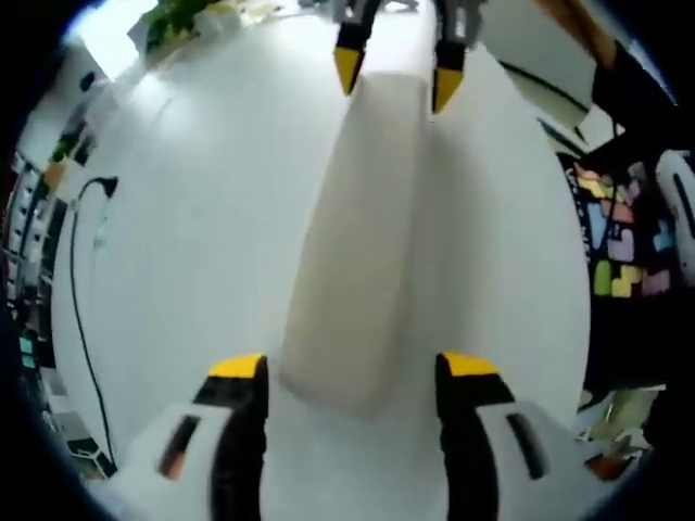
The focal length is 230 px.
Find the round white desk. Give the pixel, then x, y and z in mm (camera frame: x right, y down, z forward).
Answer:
(196,217), at (-131, -31, 153)

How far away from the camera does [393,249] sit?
0.109 meters

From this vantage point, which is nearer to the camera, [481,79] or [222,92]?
[481,79]

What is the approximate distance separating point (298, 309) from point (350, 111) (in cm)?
13.6

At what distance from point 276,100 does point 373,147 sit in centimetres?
14.7

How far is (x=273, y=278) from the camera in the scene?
13.6 cm

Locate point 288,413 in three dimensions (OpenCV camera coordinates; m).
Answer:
(-0.041, 0.098, 0.112)

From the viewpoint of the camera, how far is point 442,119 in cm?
16.3

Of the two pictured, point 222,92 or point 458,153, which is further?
point 222,92

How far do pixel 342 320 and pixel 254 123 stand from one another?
0.197 meters

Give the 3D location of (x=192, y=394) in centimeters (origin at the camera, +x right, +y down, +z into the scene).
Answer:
(-12.3, 10.6, 11.5)

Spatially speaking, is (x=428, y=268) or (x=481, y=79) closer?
(x=428, y=268)

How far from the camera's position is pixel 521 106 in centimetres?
17.0

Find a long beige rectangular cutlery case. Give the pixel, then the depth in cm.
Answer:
(358, 228), 11.1 cm

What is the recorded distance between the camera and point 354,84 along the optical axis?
0.485ft

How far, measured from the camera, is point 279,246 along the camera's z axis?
14.1cm

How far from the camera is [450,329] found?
12.1 centimetres

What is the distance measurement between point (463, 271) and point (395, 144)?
0.088 m

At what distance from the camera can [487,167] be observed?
14.8cm
